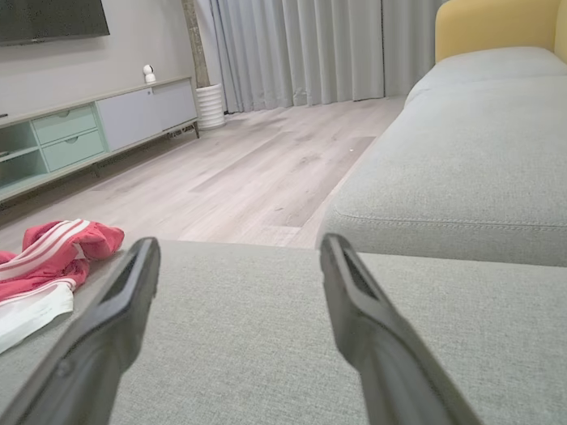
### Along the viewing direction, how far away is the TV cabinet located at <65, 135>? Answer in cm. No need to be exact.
213 cm.

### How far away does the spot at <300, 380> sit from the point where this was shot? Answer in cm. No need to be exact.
27 cm.

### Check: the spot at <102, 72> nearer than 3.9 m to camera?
Yes.

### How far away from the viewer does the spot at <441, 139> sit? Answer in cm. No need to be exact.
83 cm.

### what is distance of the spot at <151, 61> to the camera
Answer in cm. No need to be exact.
324 cm.

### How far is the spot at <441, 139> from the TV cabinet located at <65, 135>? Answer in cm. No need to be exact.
203 cm.

